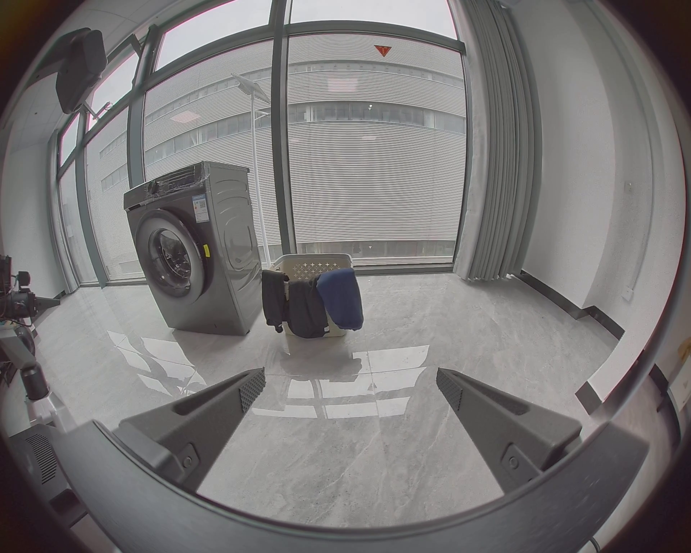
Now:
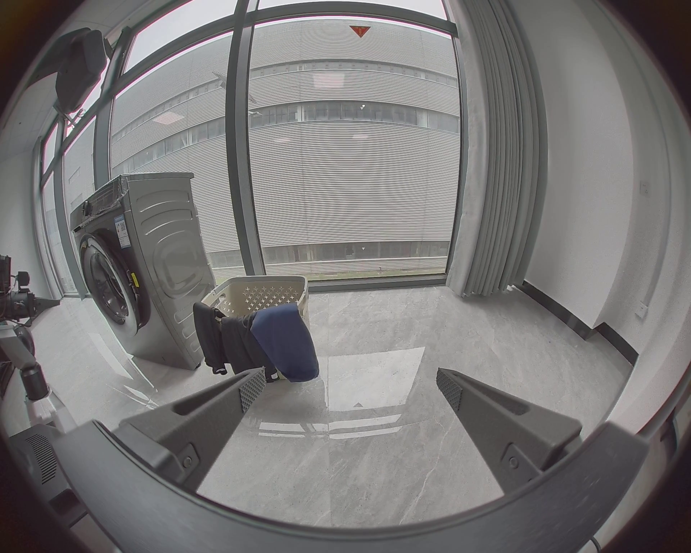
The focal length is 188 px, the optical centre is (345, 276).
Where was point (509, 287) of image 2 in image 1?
[508, 276]
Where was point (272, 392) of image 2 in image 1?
[321, 347]
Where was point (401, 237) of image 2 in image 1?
[415, 230]
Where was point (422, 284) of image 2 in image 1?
[433, 271]
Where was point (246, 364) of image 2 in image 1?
[306, 321]
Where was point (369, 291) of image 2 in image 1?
[388, 276]
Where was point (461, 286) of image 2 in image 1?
[466, 272]
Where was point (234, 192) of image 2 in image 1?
[277, 187]
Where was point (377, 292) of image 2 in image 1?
[395, 276]
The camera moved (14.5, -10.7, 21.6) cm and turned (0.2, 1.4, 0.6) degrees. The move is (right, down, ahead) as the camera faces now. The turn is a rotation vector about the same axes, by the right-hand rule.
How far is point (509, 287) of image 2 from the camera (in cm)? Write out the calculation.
Same point in image 1: (508, 276)
Lens distortion: too large to triangulate
Depth by eye ~ 127.6 cm
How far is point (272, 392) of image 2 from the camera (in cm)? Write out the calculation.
Same point in image 1: (321, 347)
Lens distortion: too large to triangulate
Depth by eye ~ 61.5 cm
